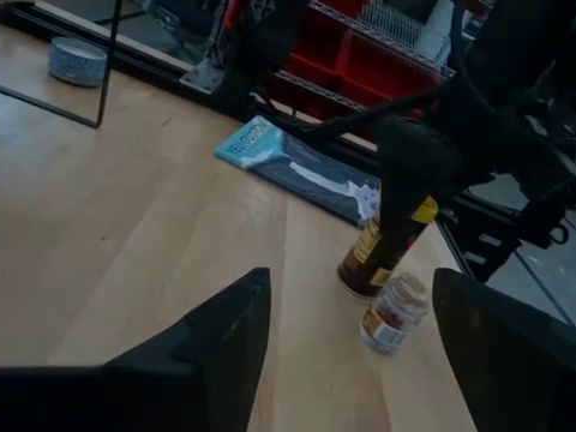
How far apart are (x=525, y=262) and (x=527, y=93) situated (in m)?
2.954

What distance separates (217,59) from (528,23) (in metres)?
0.470

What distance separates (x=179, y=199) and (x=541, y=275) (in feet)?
9.865

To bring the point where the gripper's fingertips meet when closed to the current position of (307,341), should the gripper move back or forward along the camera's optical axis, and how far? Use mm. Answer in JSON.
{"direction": "forward", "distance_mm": 184}

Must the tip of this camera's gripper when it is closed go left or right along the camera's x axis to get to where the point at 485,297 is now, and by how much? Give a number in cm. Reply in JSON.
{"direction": "right", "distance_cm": 2.5}

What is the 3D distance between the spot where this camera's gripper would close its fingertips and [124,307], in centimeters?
19.8

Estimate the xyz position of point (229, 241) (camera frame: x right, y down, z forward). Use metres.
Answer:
(-0.052, 0.023, 0.356)

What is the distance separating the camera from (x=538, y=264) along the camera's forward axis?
2.781m

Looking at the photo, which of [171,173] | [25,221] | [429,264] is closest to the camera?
[25,221]

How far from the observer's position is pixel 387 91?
1.864 m

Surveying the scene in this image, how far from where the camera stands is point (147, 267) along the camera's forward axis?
0.962ft

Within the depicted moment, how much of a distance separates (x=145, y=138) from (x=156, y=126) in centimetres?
3.8

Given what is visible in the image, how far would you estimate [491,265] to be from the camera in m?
0.712

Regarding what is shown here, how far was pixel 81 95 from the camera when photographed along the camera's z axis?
470 mm

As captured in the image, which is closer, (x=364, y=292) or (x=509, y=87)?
(x=509, y=87)

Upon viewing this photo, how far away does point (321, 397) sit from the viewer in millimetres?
255

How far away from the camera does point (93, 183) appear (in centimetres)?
35.0

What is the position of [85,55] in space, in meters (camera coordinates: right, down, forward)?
(-0.236, -0.188, 0.474)

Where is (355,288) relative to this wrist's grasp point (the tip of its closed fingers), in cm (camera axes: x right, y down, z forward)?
(4.5, 4.8, 25.2)

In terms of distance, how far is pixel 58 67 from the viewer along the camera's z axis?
473mm

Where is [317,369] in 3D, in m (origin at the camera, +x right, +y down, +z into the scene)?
(0.021, 0.109, 0.274)

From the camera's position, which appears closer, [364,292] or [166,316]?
[166,316]

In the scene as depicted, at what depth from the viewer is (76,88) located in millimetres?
478

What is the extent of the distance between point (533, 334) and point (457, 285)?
0.99 inches

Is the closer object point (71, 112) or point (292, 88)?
point (71, 112)

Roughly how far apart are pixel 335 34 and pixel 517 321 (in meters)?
2.031

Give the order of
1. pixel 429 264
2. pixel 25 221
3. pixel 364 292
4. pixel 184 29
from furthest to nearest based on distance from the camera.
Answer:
pixel 184 29
pixel 429 264
pixel 364 292
pixel 25 221
